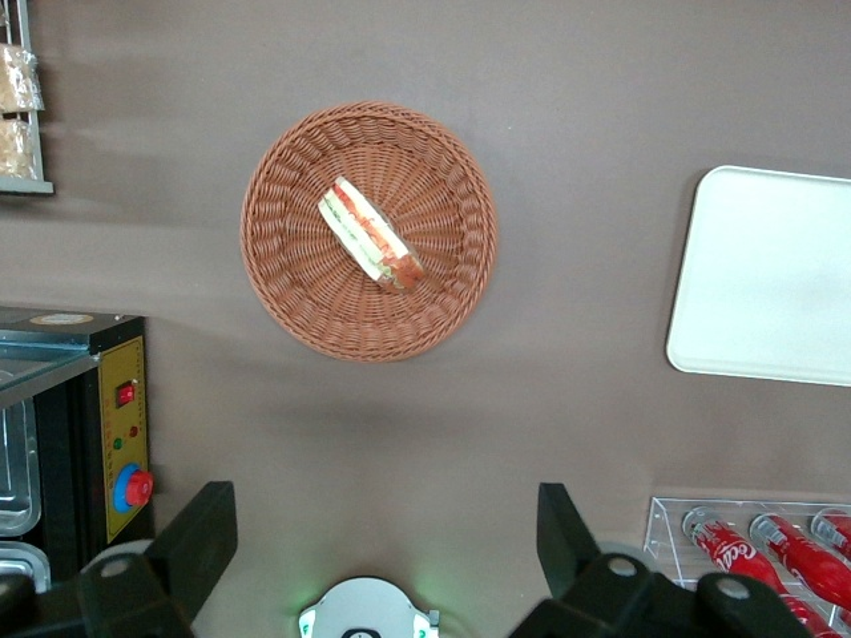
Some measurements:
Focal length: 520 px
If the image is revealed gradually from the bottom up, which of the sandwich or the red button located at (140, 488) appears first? the red button
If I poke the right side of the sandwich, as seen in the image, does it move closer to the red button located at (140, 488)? yes
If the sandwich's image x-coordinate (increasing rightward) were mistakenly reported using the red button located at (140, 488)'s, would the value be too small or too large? too small
